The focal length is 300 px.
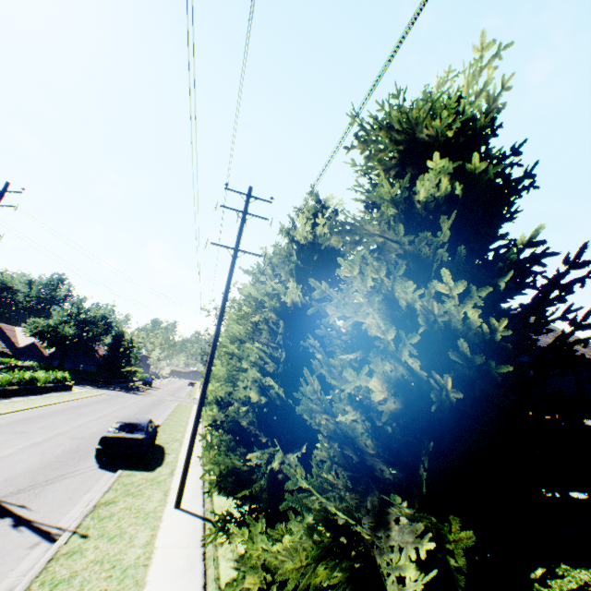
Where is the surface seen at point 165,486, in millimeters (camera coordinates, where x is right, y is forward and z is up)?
(-4710, 10727, -6922)

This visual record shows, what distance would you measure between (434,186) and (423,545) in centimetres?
362

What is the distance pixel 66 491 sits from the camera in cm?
936

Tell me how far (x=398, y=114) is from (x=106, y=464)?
51.3 ft

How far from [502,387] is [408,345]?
1.20 meters

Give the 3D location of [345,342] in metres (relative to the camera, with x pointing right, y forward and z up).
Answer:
(0.67, 3.95, -0.62)

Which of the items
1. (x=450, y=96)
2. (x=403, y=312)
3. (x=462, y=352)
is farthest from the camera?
(x=450, y=96)

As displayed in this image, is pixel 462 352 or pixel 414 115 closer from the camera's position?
pixel 462 352

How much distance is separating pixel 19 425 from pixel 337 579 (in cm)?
2127

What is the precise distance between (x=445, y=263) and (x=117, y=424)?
603 inches

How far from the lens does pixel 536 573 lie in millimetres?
7199

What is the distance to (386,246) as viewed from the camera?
399 centimetres

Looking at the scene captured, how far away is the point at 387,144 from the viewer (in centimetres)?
416

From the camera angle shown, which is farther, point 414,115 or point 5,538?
point 5,538

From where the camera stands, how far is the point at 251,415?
316 inches

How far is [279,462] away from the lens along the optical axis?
22.5 feet

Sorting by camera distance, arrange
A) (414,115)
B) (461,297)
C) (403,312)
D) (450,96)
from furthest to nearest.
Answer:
(450,96)
(414,115)
(403,312)
(461,297)

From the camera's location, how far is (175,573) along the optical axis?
6199 millimetres

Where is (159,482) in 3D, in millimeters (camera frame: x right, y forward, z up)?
(-5060, 10977, -6946)

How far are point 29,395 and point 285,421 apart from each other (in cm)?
3012

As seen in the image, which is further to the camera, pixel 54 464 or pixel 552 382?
pixel 552 382

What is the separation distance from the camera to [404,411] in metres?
3.20

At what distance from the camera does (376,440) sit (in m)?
3.07
